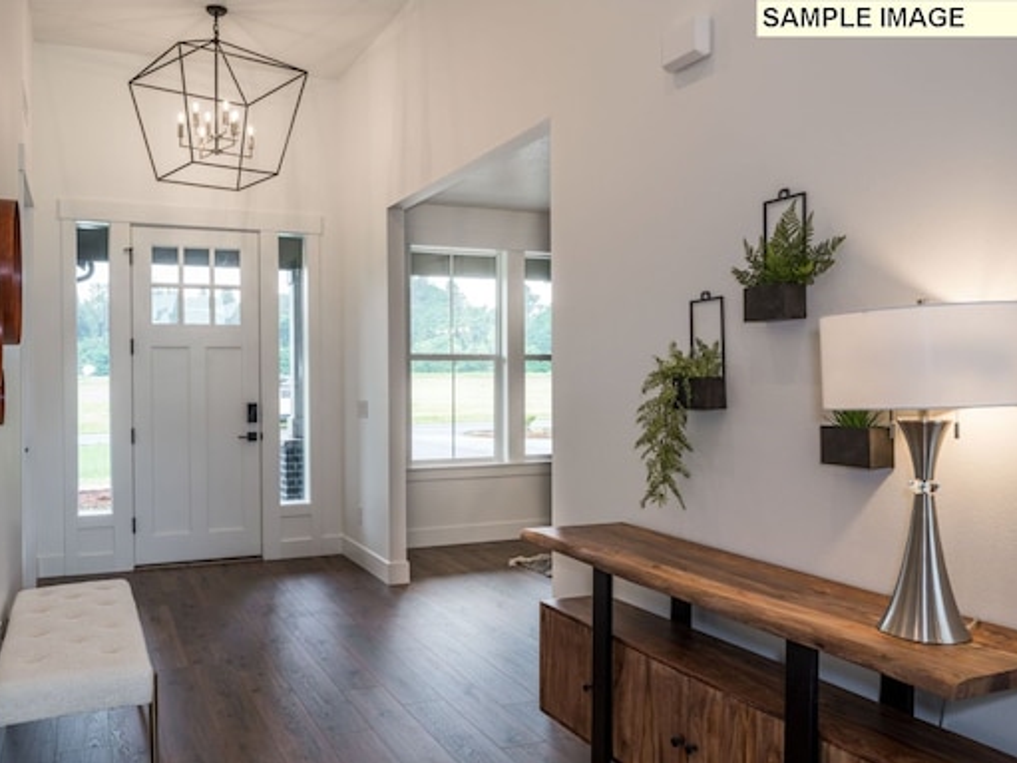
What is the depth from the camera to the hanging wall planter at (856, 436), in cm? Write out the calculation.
Opposite edges: (819, 440), (894, 440)
Physical size parallel to the image plane ≈ 17.9 cm
Apparent size = 894 − 819 = 75 px
Focal length ≈ 850 px
Depth = focal length × physical size ÷ apparent size = 850 × 17.9 ÷ 75 = 202.9 cm
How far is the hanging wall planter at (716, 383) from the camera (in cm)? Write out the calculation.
Opposite edges: (707, 290), (706, 411)
Physical size parallel to the image plane ≈ 36.9 cm
Apparent size = √((707 − 706)² + (411 − 290)²) = 121 px
Depth = focal length × physical size ÷ apparent size = 850 × 36.9 ÷ 121 = 259.2 cm
